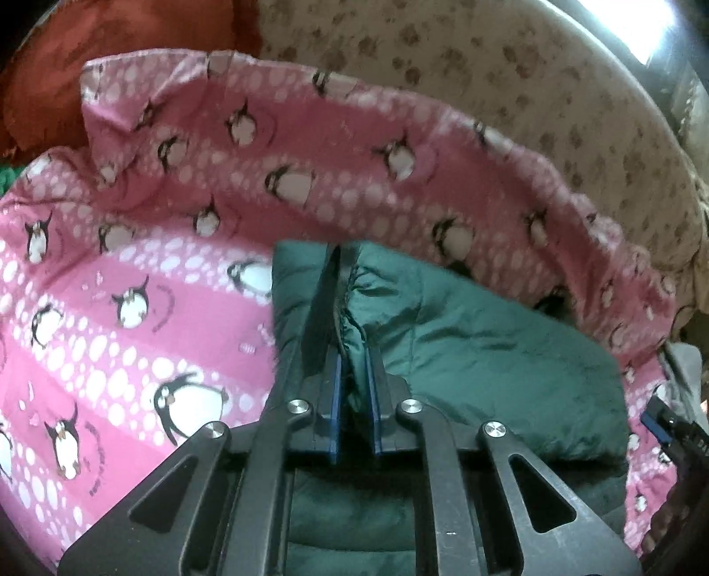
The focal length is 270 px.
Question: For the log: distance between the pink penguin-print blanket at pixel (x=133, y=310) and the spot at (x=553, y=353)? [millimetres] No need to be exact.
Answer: 367 mm

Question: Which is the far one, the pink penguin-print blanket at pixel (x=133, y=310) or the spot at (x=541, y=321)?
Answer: the spot at (x=541, y=321)

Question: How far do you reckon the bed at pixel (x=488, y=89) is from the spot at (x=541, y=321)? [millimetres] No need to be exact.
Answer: 277 mm

